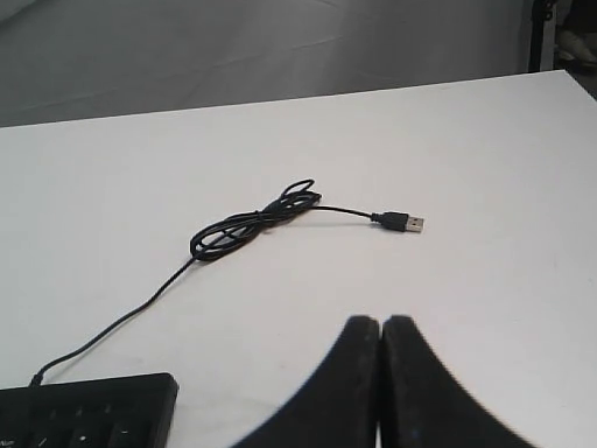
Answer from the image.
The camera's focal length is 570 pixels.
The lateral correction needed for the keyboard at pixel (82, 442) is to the left.
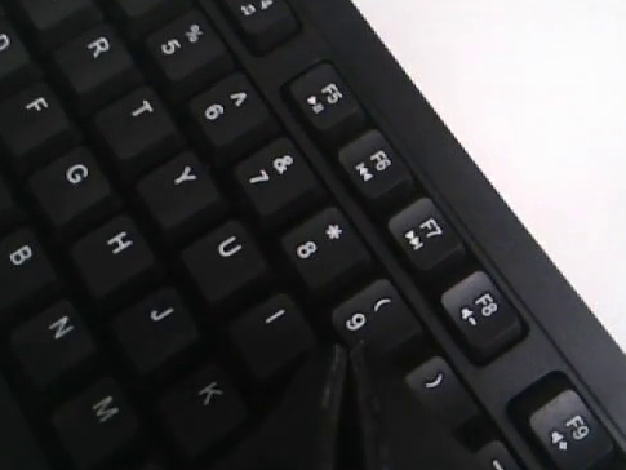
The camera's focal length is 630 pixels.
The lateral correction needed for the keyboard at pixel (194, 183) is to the left.
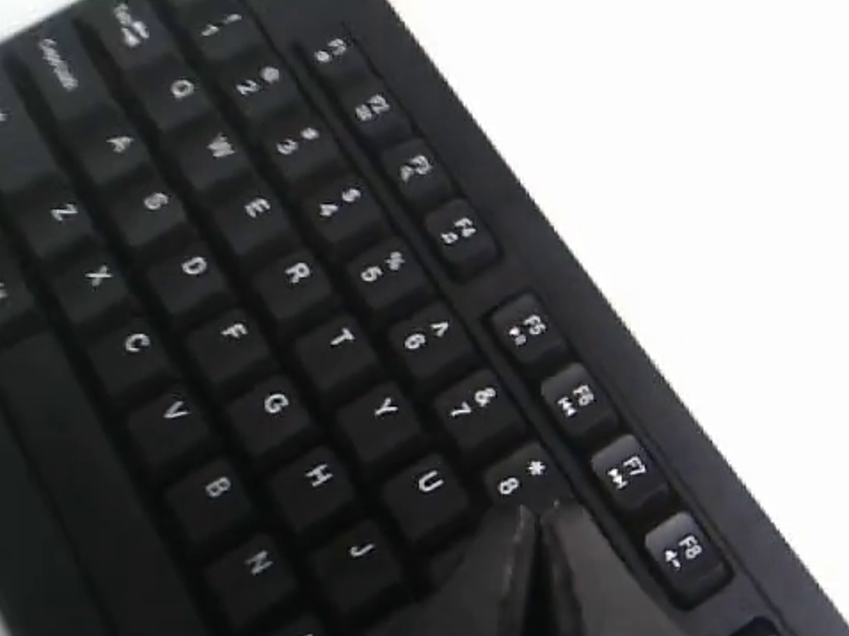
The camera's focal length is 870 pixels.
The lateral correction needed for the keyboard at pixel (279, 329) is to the left.
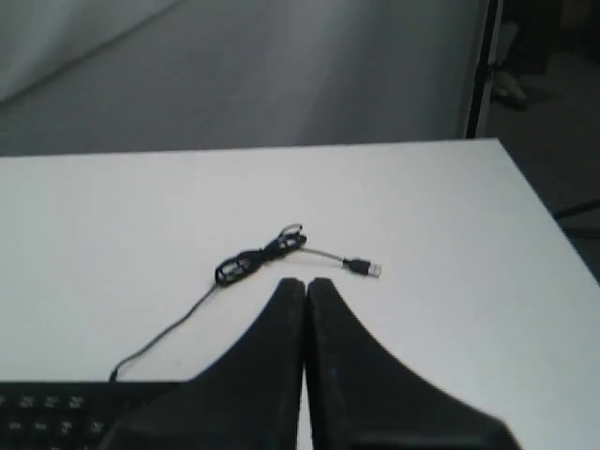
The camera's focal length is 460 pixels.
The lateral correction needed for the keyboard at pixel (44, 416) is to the left.
